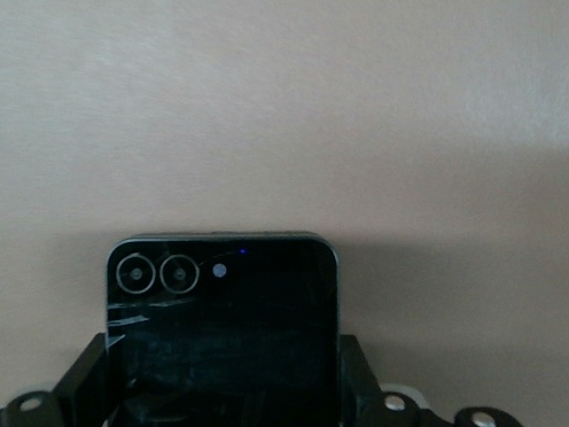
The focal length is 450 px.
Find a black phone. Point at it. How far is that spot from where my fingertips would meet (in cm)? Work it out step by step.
Where the fingertips would meet: pixel (225, 351), depth ≈ 16.4 cm
Black phone: pixel (223, 320), depth ≈ 14.4 cm
Forward = object depth − fingertip depth = 14.4 − 16.4 = -2.0 cm
Right of the fingertips ≈ 0.0 cm
Down from the fingertips ≈ -1.8 cm
Straight-line distance = √(forward² + right² + down²) = √((-2.0)² + 0.0² + (-1.8)²) = 2.7 cm
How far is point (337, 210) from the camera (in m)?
0.186
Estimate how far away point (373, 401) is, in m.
0.111
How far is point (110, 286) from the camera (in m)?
0.143
